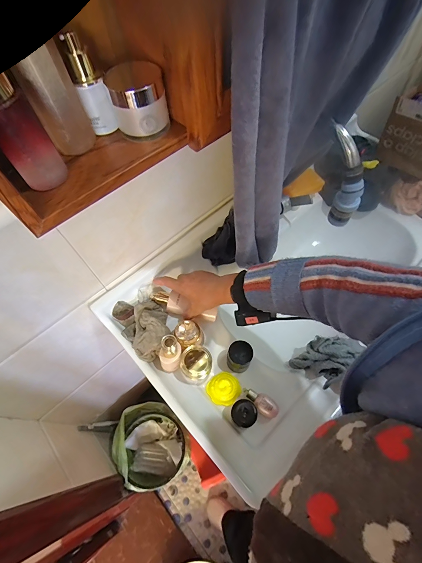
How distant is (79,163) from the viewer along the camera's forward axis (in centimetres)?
31.4

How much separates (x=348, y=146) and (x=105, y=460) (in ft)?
3.578

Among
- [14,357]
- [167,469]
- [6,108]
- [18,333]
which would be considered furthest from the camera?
[167,469]

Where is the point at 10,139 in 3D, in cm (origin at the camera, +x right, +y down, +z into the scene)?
(-17.5, -12.4, 24.9)

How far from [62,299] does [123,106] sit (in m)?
0.366

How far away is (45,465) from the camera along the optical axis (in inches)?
25.30

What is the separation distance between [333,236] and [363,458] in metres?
0.763

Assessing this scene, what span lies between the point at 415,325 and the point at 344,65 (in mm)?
453

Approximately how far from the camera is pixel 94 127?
327 millimetres

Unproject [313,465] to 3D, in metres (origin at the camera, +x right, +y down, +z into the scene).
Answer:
(0.084, 0.152, 0.235)

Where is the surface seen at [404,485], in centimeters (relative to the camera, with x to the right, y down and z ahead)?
(11.2, 11.7, 16.5)

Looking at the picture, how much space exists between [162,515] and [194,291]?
1.010 metres

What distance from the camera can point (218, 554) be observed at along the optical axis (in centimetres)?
101.6

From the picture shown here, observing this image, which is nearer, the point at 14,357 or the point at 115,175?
the point at 115,175

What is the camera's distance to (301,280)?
15.12 inches

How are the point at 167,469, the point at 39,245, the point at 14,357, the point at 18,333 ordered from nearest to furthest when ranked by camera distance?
the point at 39,245 < the point at 18,333 < the point at 14,357 < the point at 167,469

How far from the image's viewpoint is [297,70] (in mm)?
379

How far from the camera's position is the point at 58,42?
10.52 inches

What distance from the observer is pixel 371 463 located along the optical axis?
189mm

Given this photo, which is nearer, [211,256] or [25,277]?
[25,277]

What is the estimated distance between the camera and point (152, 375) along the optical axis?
0.555 meters

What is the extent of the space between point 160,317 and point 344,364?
37.7cm

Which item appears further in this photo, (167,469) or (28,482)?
(167,469)
